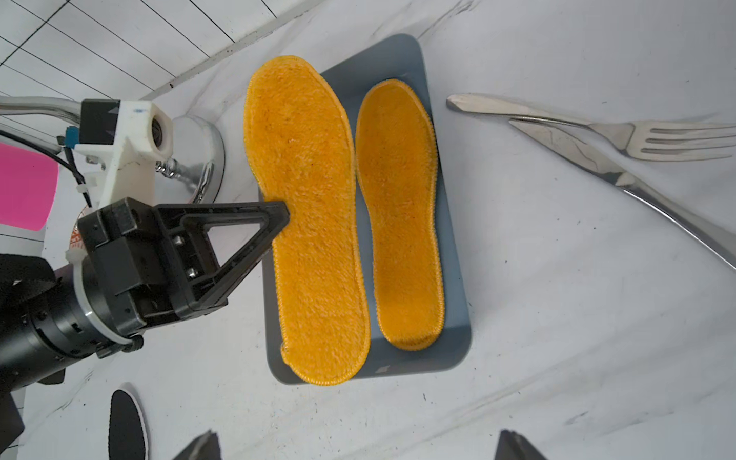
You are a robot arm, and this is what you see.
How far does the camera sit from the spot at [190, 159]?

About 451 mm.

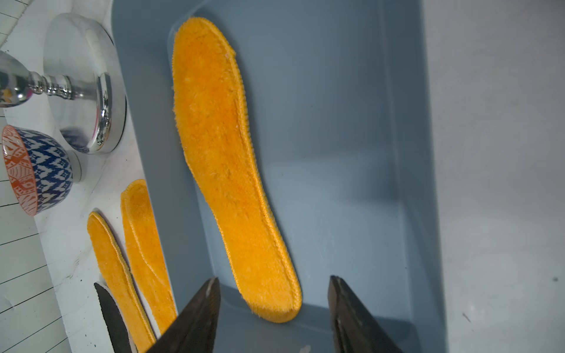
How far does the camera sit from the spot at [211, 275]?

About 202 mm.

